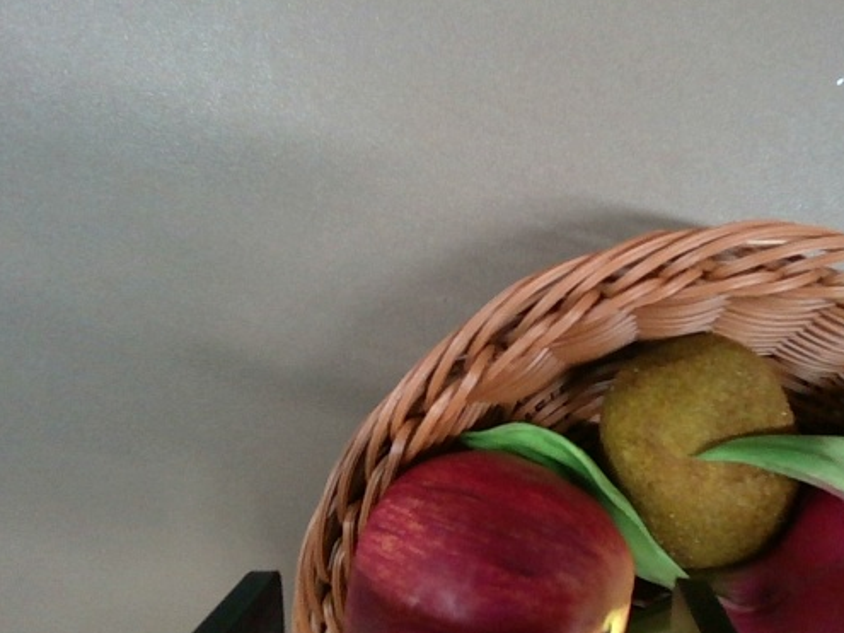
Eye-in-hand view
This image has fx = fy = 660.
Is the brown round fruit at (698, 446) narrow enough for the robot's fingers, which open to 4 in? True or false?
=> True.
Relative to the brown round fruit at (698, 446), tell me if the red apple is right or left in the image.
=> left
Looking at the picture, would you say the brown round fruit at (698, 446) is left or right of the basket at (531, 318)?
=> right
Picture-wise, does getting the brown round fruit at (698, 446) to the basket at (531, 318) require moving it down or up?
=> up
